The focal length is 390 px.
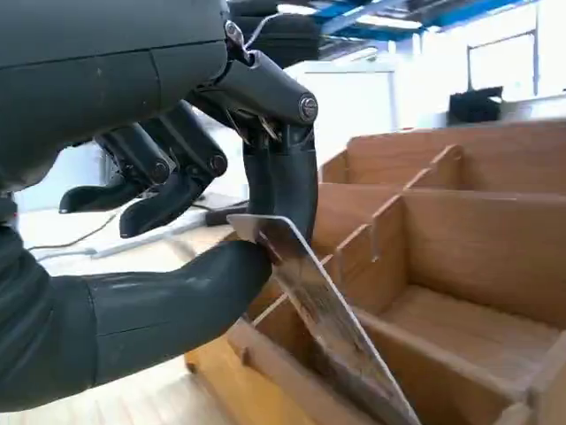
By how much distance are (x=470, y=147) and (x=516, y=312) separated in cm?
9.1

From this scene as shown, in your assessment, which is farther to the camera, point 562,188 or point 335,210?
point 335,210

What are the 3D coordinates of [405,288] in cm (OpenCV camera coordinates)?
(6.6, 4.1, 20.6)

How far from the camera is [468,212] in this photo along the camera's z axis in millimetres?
166

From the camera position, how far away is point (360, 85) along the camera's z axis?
2.009 feet

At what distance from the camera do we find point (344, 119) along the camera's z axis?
594mm

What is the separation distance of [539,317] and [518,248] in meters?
0.029

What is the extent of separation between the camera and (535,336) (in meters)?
0.149

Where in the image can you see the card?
(324,310)

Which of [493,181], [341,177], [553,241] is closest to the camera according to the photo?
[553,241]

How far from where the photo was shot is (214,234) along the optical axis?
2.194 ft

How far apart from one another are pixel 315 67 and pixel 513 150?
1.358ft

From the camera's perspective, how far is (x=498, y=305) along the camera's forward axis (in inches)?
6.56

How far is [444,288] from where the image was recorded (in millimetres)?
188

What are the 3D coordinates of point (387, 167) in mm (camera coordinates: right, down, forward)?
(72, -31, 263)

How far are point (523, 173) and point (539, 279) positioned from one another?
0.063 metres

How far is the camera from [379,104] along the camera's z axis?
63.8 cm
